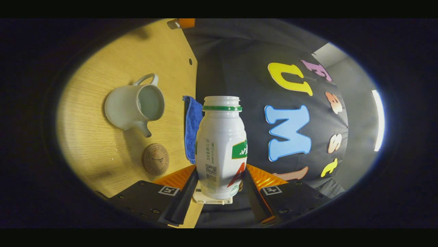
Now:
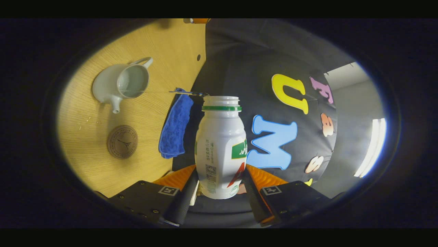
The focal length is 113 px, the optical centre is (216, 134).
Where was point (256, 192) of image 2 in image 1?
on the gripper
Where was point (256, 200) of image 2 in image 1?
on the gripper
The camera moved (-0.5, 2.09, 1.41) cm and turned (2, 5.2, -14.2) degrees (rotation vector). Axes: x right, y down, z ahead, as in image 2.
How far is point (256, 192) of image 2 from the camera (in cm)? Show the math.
In image 1: it moves with the camera, so can't triangulate
Estimated depth ≈ 8.0 cm
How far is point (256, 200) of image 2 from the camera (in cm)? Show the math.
In image 1: it moves with the camera, so can't triangulate
Estimated depth ≈ 7.4 cm
